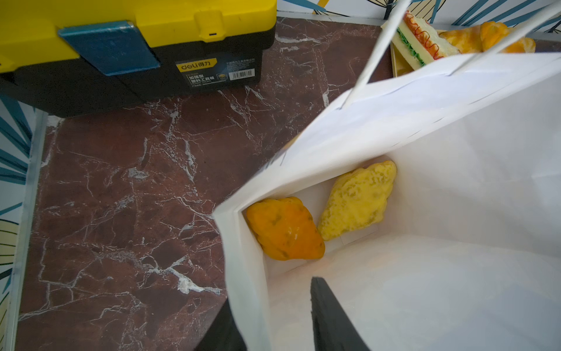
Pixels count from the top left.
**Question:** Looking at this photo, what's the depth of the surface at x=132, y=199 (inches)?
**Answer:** 12.3 inches

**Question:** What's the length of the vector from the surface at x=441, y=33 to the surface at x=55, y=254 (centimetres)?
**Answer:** 78.0 centimetres

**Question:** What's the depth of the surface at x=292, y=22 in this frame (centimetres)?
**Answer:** 38.8 centimetres

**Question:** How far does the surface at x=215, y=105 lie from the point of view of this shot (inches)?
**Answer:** 13.7 inches

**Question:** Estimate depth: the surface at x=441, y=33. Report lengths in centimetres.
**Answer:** 40.7 centimetres

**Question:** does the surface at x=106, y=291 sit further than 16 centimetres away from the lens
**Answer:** yes

